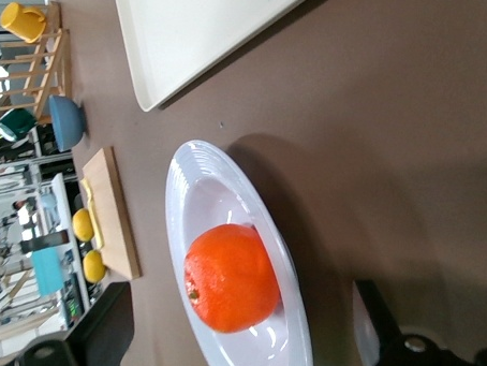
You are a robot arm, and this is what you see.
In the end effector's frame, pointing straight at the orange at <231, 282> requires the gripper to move down.
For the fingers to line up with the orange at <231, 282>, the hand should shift 1.4 cm to the left.
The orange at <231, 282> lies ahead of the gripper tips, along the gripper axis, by 9.9 cm.
